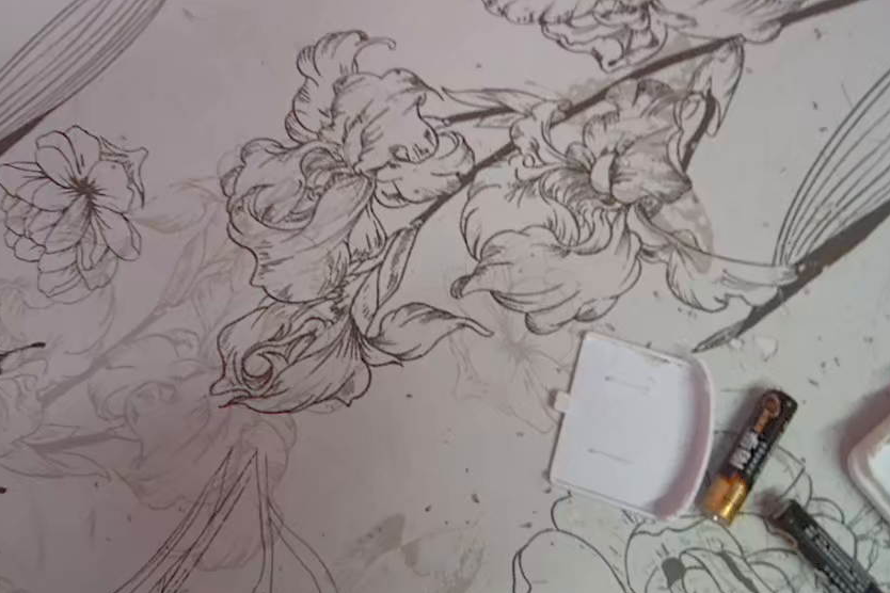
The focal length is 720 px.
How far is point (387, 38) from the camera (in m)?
0.281
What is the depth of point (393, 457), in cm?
22.9
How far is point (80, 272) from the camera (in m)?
0.252
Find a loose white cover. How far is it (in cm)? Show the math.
Position in the image: (635, 438)
Edges: (616, 505), (656, 351)
Size in the image = √((656 − 616)² + (505 − 351)²) = 159 px
Actual size ≈ 4.9 cm
Distance = focal length × actual size ÷ size in the image = 720 × 4.9 ÷ 159 = 22.2 cm
